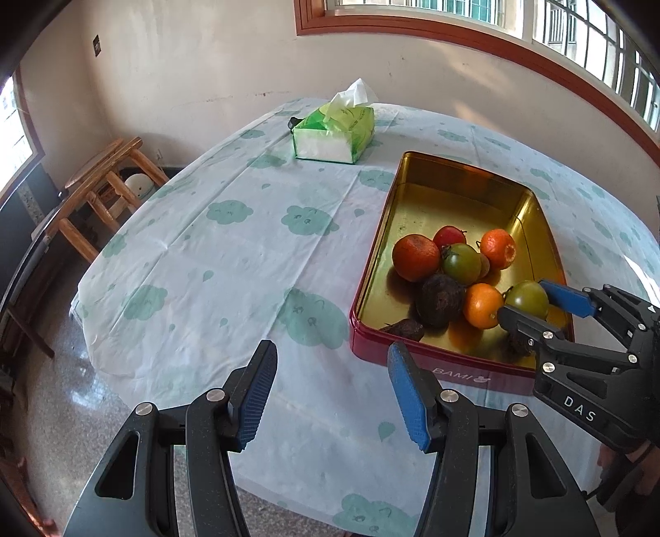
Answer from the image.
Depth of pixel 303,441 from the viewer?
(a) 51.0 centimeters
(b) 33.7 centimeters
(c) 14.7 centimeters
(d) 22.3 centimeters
c
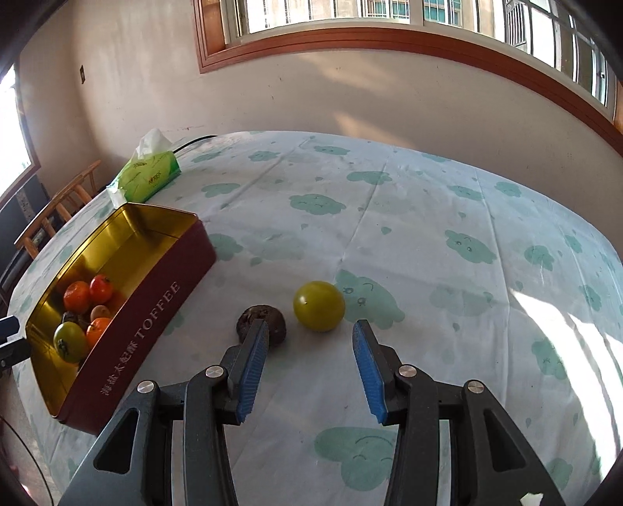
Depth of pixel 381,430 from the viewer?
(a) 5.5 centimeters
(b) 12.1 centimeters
b
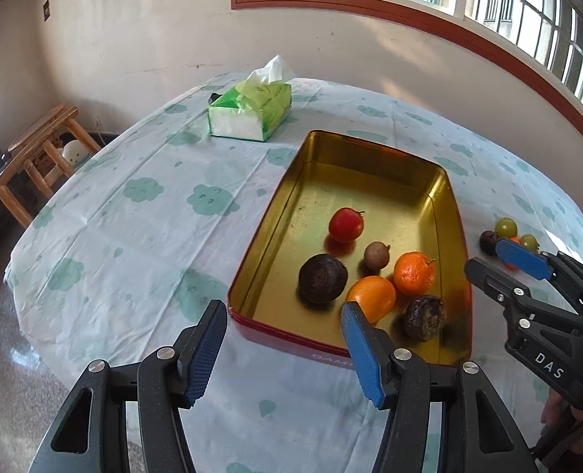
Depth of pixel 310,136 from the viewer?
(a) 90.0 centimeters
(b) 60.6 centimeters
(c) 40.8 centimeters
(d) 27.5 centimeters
d
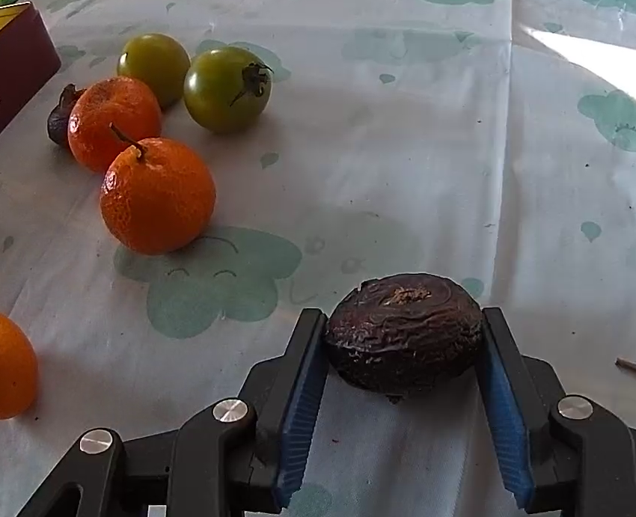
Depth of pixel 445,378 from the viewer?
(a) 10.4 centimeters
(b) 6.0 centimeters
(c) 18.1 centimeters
a
